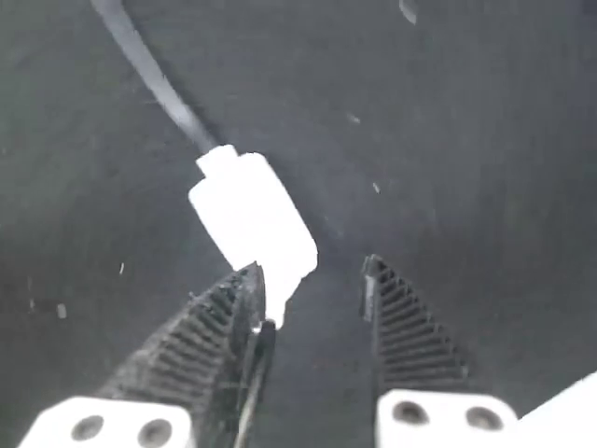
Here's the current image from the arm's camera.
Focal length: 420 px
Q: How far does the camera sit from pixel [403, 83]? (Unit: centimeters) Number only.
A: 15.7
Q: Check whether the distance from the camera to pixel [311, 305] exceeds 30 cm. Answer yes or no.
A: no
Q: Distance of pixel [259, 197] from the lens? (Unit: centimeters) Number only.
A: 16.7
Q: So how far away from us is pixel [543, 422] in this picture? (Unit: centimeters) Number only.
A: 19.7
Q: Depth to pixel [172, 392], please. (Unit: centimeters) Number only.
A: 8.3
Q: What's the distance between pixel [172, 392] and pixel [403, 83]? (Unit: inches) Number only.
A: 5.1
